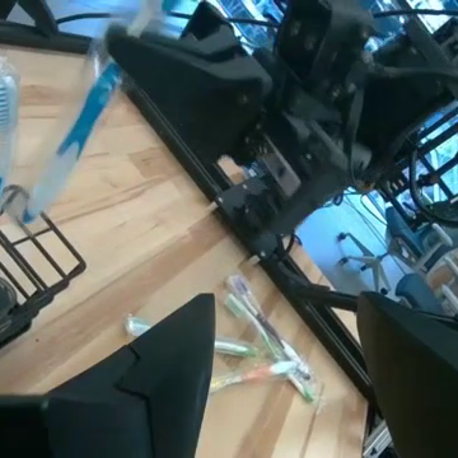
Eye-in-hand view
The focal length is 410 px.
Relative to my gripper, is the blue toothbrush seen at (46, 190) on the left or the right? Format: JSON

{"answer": "left"}

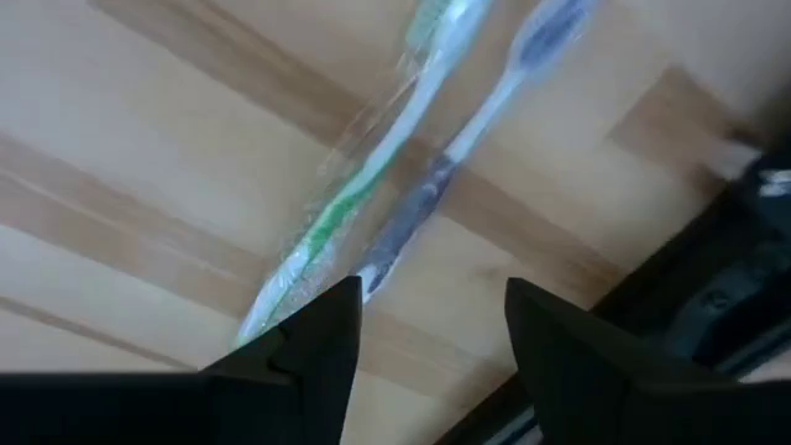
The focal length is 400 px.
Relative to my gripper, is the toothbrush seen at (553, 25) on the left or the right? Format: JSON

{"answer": "right"}

